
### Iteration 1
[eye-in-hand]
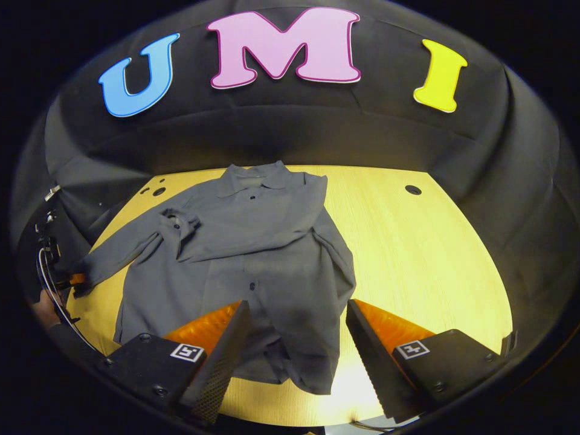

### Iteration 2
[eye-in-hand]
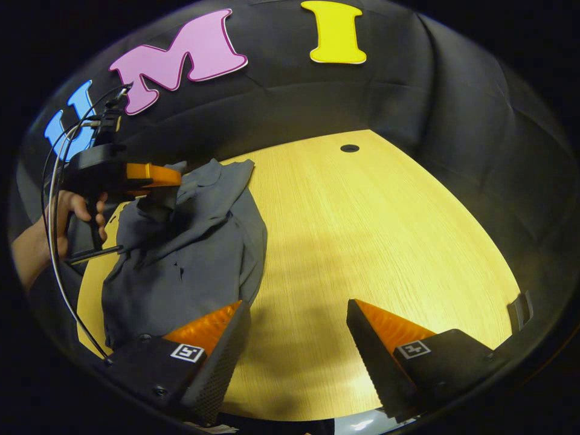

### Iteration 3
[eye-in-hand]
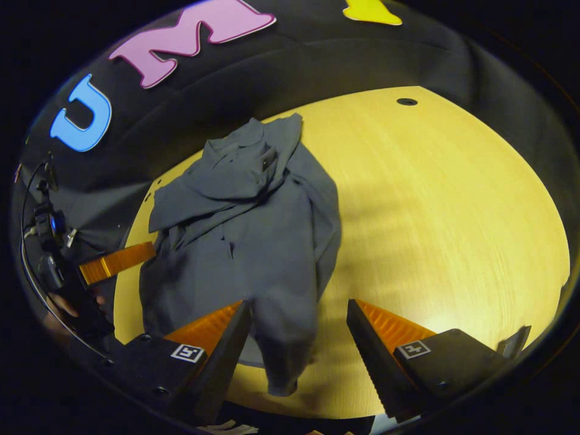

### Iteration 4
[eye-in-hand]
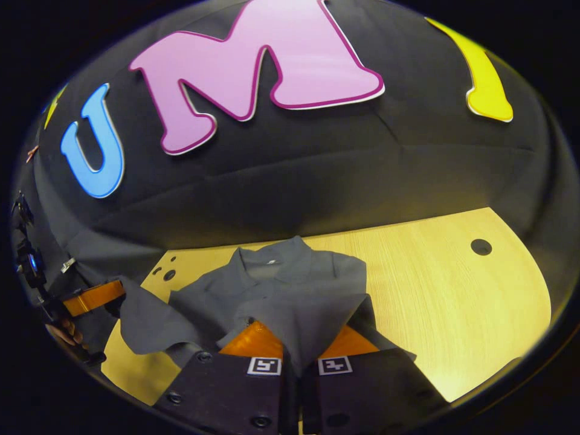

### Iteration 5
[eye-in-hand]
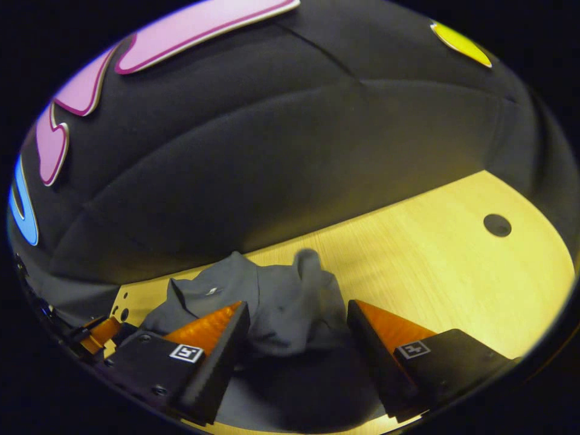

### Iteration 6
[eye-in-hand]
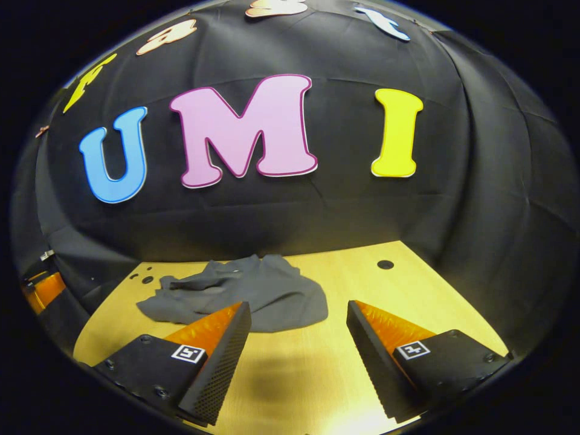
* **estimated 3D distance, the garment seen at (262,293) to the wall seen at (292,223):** 0.245 metres
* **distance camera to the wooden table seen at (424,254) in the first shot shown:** 0.323 metres
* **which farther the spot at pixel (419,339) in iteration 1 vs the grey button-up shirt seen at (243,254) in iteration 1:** the grey button-up shirt seen at (243,254) in iteration 1
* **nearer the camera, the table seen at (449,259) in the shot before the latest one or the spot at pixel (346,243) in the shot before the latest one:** the table seen at (449,259) in the shot before the latest one
